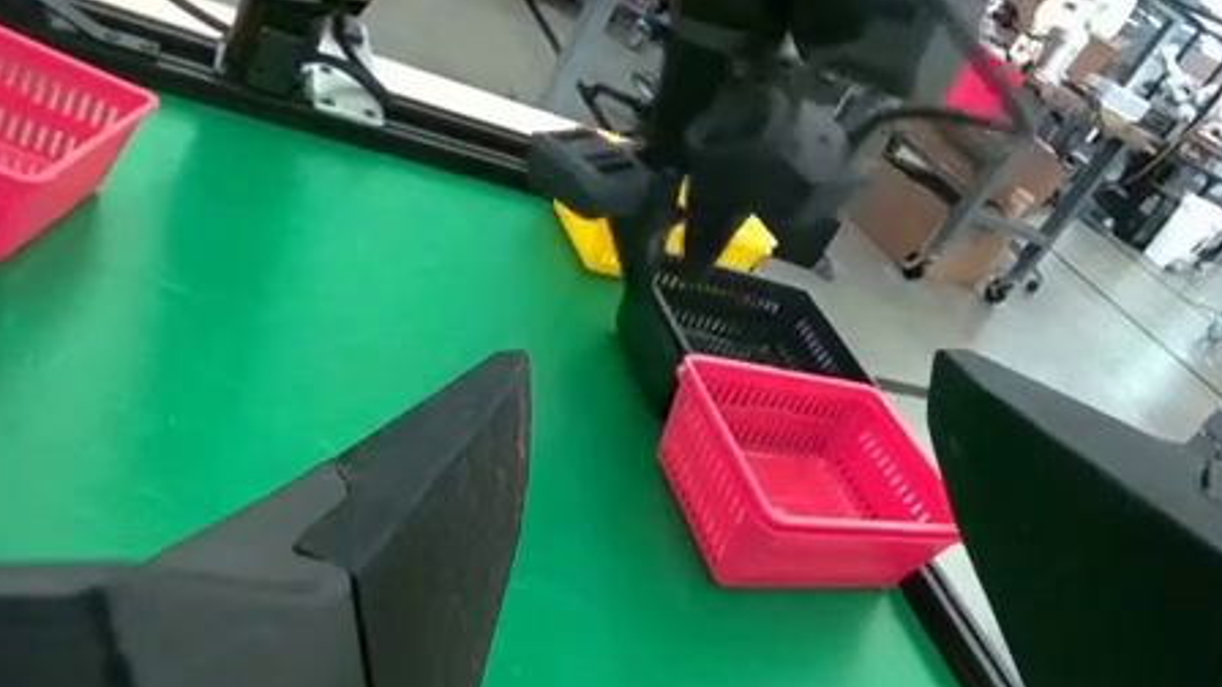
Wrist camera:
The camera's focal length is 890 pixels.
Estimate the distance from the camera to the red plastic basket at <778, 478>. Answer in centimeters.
About 51 centimeters.
